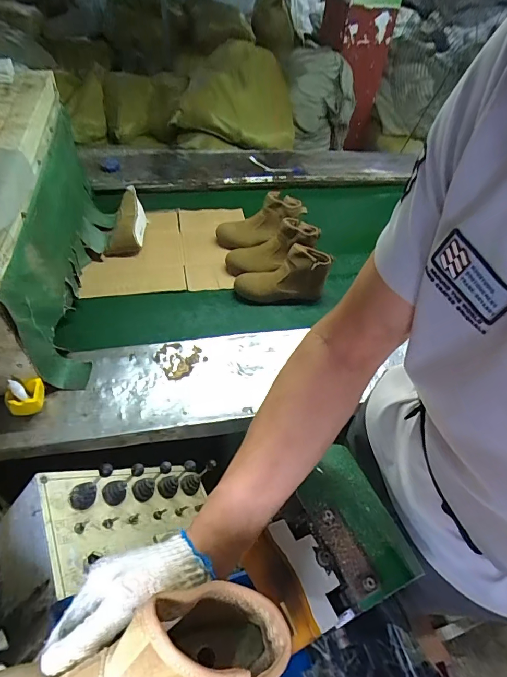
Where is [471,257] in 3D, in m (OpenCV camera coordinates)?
(0.140, -0.052, 0.257)

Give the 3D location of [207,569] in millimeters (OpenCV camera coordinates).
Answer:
(-39, 193, 336)

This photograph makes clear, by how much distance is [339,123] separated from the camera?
91.00 inches

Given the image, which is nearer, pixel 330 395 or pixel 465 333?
pixel 465 333

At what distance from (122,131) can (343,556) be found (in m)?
2.260

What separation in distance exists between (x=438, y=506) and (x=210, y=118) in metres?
1.965

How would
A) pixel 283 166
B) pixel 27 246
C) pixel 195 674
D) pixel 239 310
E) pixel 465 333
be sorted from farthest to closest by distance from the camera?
1. pixel 283 166
2. pixel 239 310
3. pixel 27 246
4. pixel 465 333
5. pixel 195 674

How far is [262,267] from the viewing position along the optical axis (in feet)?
3.881

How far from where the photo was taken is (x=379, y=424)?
58.6 cm

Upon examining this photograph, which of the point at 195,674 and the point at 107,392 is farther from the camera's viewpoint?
the point at 107,392

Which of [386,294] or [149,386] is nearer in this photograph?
[386,294]

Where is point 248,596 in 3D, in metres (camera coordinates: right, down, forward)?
(-0.003, 0.182, 0.283)

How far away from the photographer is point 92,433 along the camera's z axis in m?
0.809

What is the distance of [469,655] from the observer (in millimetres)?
1175

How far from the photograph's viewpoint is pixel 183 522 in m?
0.754

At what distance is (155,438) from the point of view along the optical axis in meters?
0.838

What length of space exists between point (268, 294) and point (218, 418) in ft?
1.405

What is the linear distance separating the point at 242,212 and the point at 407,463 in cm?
116.4

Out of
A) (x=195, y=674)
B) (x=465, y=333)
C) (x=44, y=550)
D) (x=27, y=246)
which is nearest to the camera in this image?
(x=195, y=674)

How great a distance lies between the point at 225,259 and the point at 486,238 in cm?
101.7

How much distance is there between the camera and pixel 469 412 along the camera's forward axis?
30.3 centimetres

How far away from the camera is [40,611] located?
55.4 cm

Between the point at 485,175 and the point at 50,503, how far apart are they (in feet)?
2.253
